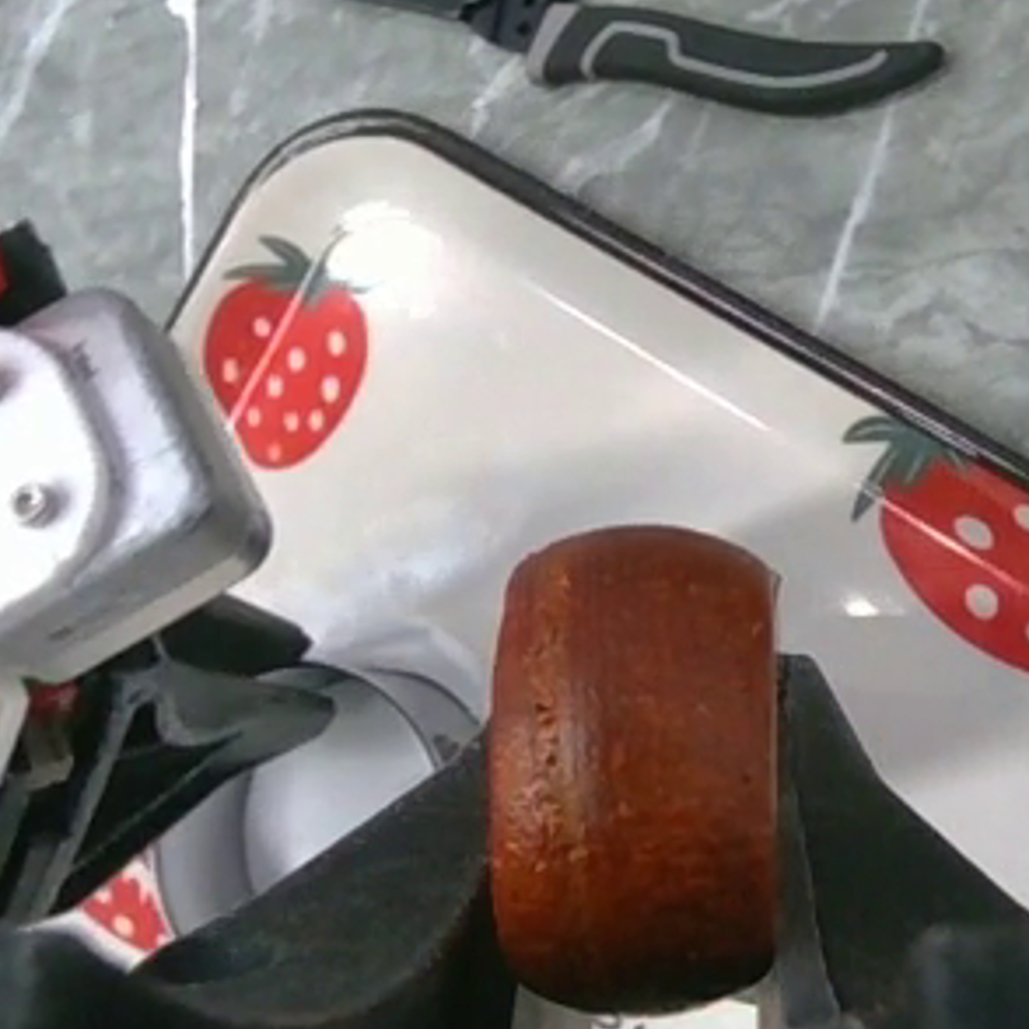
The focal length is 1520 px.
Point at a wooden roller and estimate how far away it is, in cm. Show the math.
Pixel: (638, 614)
Edges: (631, 526), (631, 1009)
Apparent span = 1009 − 526 = 483 px
True span ≈ 2.9 cm
Depth = focal length × true span ÷ apparent span = 1520 × 2.9 ÷ 483 = 9.1 cm
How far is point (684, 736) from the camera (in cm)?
8.6
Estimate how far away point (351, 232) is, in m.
0.403
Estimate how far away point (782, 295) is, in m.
0.364
